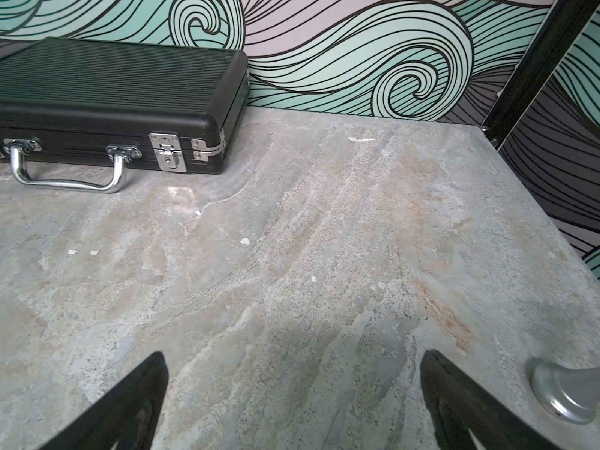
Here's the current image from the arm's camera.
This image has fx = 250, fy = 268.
> Could you work out the distance between the small metal knob at (584, 384) and the spot at (290, 176)? Use inches. No need to be exact.
11 in
> What's the camera depth reading for the case at (84, 96)? Use inches. No need to be exact.
10 in
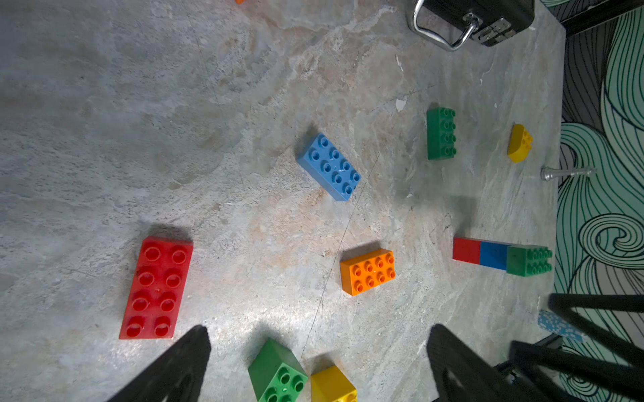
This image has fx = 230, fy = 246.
> Could you work out the distance between the spot at (192, 363) and the spot at (461, 258)? Use inches. No need to be exact.
15 in
> What's the camera depth reading for the red brick at (155, 287)? Use inches. No need to be exact.
6 in
